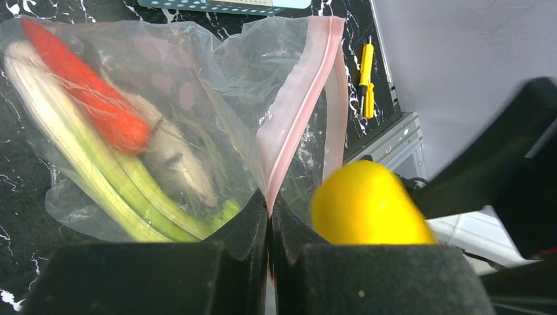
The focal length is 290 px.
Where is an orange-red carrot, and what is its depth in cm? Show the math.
Pixel: (91, 91)
Opposite edges: (22, 25), (145, 148)
Size in pixels = sqrt((145 - 22)**2 + (148 - 25)**2) = 174 px
Physical size ~ 16.6 cm
Distance from the camera = focal length * physical size / size in pixels = 290 * 16.6 / 174 = 27.7 cm
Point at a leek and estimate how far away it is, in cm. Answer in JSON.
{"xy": [98, 174], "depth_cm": 27.1}
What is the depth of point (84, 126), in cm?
27.5
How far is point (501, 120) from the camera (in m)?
0.141
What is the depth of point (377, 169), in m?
0.151
